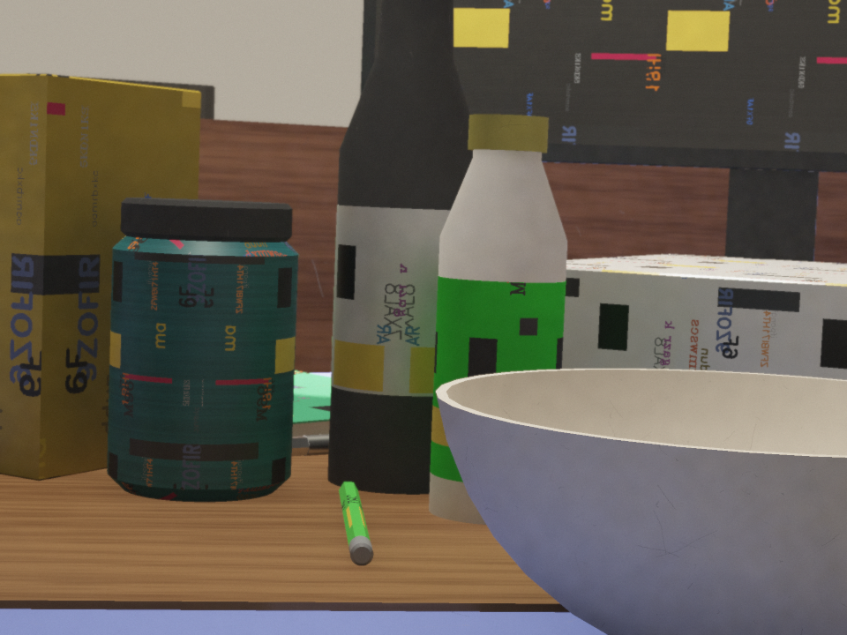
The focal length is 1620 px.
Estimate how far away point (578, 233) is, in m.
1.362
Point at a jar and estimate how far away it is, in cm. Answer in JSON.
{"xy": [202, 349], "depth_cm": 61.0}
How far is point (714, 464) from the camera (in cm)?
37.5
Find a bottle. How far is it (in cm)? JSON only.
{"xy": [496, 280], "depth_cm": 59.3}
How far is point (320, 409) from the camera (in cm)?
82.6
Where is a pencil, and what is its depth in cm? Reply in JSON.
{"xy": [356, 525], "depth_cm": 55.6}
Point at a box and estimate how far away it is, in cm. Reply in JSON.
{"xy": [67, 250], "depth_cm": 65.4}
